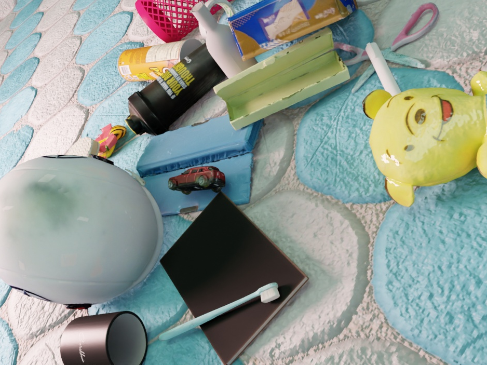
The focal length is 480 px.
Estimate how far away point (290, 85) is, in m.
0.68
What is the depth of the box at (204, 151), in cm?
78.0
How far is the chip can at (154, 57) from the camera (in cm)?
102.0
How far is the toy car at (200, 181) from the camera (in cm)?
71.5
